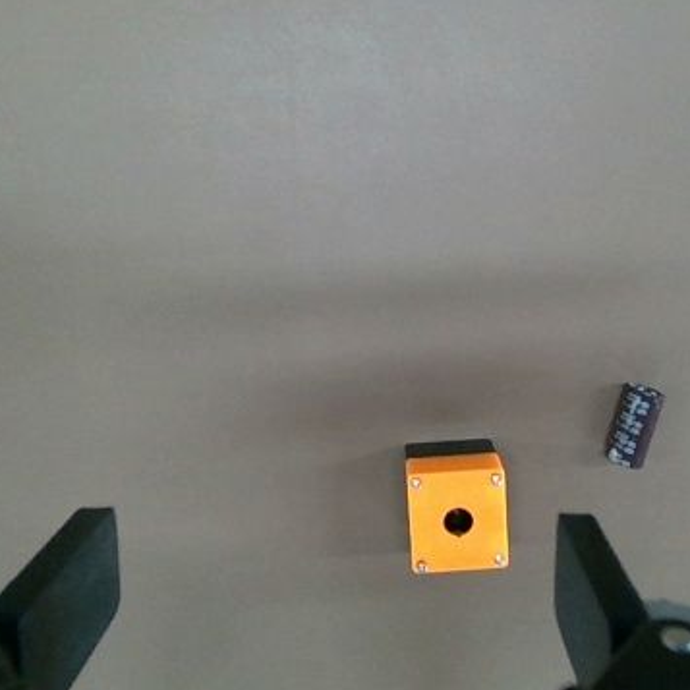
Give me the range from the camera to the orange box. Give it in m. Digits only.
0.549
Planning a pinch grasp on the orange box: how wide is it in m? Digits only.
0.073
